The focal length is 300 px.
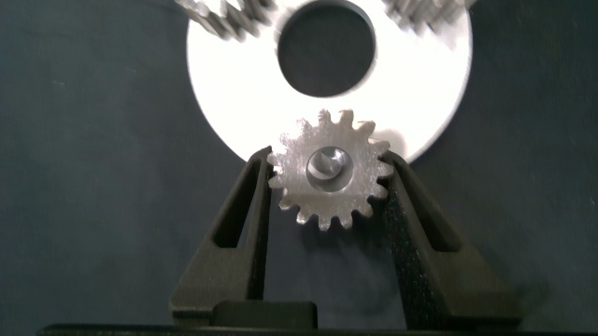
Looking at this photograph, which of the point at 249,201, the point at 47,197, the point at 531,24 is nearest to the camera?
the point at 249,201

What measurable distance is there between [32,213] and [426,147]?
218 mm

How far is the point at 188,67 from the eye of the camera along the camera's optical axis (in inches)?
6.26

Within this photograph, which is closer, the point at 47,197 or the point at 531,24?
the point at 531,24

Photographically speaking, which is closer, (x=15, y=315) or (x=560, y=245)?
(x=560, y=245)

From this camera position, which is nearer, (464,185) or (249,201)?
(249,201)

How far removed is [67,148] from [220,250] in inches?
5.72

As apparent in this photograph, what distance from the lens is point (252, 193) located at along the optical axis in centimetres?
10.1

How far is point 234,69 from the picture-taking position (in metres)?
0.153

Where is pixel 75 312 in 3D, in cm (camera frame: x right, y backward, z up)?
(-12.7, -17.1, -8.2)

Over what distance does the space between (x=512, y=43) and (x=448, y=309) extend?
14.5 cm

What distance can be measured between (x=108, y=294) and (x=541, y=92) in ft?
0.828

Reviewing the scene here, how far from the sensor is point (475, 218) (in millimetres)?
154

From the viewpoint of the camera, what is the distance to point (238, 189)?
9.4 centimetres

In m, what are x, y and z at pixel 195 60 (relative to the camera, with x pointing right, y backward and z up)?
(-0.053, -0.155, 0.055)

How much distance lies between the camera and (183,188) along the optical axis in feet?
0.534

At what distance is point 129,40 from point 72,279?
0.137m

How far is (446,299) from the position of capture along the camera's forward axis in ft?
0.216

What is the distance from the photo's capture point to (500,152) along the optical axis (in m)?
0.152

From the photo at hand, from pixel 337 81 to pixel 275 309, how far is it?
12.0cm

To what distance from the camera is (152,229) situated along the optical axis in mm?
165

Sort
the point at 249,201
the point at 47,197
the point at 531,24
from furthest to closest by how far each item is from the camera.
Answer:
the point at 47,197 > the point at 531,24 > the point at 249,201

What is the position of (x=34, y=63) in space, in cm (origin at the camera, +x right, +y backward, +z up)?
(-14.6, -16.6, 5.7)
